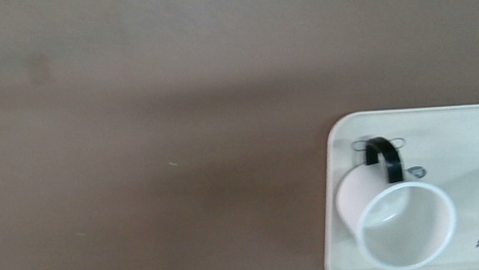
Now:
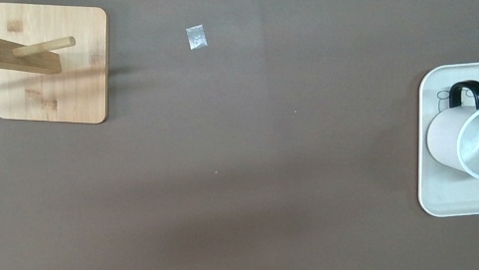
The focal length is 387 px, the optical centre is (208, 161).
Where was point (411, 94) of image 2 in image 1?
[319, 142]
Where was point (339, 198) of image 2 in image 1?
[231, 264]
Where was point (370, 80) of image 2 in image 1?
[267, 127]
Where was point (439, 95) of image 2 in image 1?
[354, 146]
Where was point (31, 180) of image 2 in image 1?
out of view
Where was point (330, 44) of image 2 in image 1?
[215, 81]
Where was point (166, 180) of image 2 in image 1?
[20, 243]
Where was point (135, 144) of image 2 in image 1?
out of view
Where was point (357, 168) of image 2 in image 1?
[252, 231]
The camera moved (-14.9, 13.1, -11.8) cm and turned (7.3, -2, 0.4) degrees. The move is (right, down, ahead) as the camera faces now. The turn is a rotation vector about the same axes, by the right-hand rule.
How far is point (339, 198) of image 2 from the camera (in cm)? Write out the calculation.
Match in image 1: (231, 264)
Lens distortion: small
Corrected for the turn = (231, 264) rotated by (-7.3, 2, -0.4) degrees = (247, 319)
Shift in y = 319 - 198 = 121 px
Pixels from centre = 319 - 161 = 158 px
Depth = (focal length · move down - pixels from centre · move ahead) / shift = (387 · 13.1 - 158 · (-11.8)) / 121 = (5069.7 - (-1864.4)) / 121 = 6934.1 / 121 = 57.3 cm
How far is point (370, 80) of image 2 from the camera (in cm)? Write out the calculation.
Match in image 1: (267, 127)
Lens distortion: small
Corrected for the turn = (267, 127) rotated by (-7.3, 2, -0.4) degrees = (281, 176)
Shift in y = 176 - 80 = 96 px
Pixels from centre = 176 - 161 = 15 px
Depth = (focal length · move down - pixels from centre · move ahead) / shift = (387 · 13.1 - 15 · (-11.8)) / 96 = (5069.7 - (-177)) / 96 = 5246.7 / 96 = 54.7 cm
